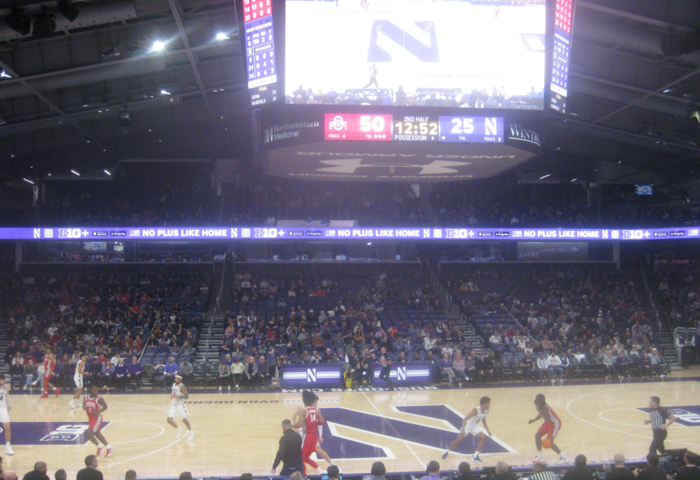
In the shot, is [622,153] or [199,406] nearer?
[199,406]

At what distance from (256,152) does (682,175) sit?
21059 mm

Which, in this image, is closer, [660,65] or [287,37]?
[287,37]

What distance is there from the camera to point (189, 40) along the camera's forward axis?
19359mm

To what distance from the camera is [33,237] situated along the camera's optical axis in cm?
2727

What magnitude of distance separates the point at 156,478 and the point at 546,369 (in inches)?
652

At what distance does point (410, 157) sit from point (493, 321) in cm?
1077

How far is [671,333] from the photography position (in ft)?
92.7

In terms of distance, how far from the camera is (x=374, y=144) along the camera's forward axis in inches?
656

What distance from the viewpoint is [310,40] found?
50.5 feet

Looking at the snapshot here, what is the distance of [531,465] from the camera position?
35.8ft

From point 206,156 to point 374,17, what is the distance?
18.8 m

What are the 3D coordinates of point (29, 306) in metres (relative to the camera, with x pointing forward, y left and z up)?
(26.72, 13.70, -2.85)

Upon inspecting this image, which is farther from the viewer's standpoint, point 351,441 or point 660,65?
point 660,65

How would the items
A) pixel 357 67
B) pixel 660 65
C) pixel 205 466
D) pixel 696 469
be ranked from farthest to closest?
pixel 660 65
pixel 357 67
pixel 205 466
pixel 696 469

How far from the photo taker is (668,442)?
12.5 metres

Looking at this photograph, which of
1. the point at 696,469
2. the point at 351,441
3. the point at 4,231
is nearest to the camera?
the point at 696,469

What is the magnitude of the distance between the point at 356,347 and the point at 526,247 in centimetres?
1582

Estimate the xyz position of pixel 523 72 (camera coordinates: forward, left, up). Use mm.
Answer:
(15805, -4402, 4246)

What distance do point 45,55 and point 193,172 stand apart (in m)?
15.3

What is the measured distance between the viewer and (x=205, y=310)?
27625 millimetres

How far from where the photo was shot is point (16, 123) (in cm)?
2188

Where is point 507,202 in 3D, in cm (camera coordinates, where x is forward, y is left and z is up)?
(3453, -871, 210)
